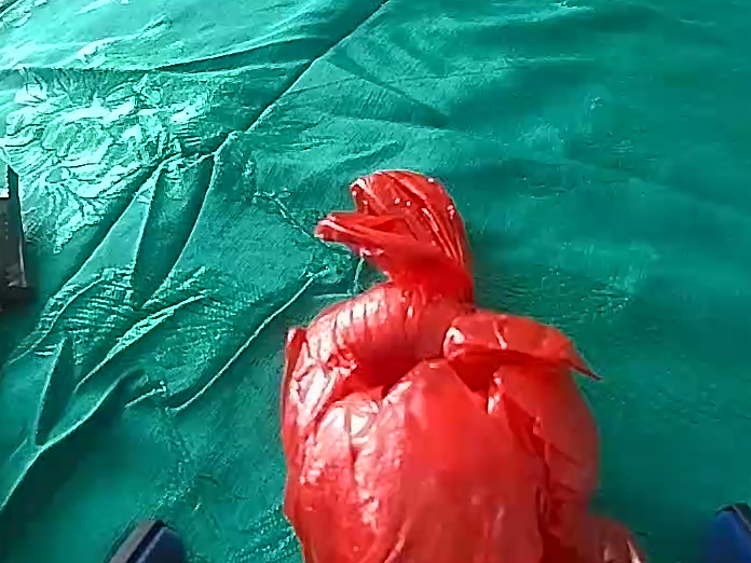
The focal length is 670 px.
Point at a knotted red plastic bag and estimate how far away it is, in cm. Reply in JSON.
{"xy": [462, 504], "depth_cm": 8.1}
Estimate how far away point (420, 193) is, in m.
0.144
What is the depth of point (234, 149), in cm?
17.3
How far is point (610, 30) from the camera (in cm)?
21.4
